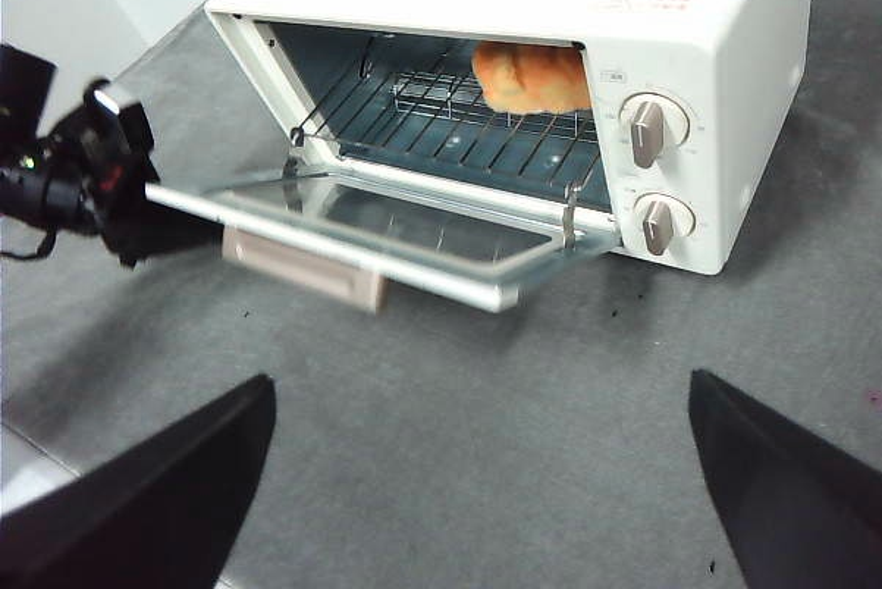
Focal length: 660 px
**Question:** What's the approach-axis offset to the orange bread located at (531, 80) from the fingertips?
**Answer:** 30.6 cm

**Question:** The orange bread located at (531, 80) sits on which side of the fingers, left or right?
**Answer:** right

